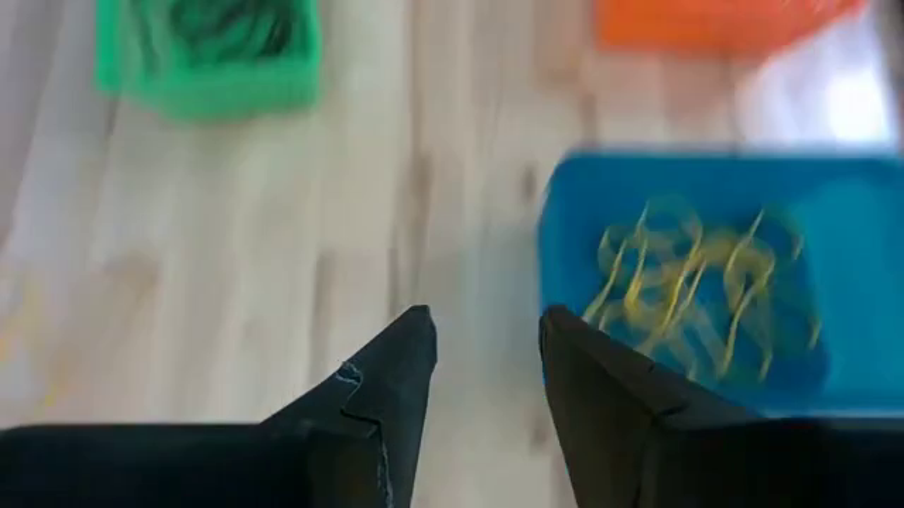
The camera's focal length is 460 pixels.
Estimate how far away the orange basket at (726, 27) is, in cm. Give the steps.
Real span ≈ 13.1 cm
Edge pixels: (598, 27), (821, 27)
Apparent span = 821 - 598 = 223 px
Distance from the camera = focal length * real span / apparent span = 460 * 13.1 / 223 = 27.0 cm
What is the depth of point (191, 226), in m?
0.270
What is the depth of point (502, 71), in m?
0.305
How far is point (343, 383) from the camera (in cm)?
6.8
